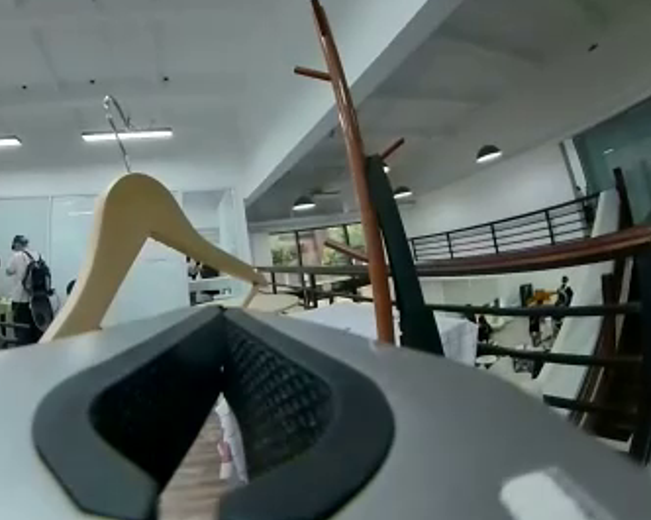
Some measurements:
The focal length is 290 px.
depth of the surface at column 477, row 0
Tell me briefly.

About 2.77 m from the camera.

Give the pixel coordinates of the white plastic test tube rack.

I don't see the white plastic test tube rack anywhere in the frame.

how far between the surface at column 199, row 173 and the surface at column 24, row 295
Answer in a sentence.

My estimate is 3.24 m.

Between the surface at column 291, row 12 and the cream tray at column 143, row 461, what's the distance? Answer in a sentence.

No cream tray in view, so I can't say.

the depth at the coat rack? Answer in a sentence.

The depth is 0.57 m.

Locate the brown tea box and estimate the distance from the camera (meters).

I can't spot any brown tea box.

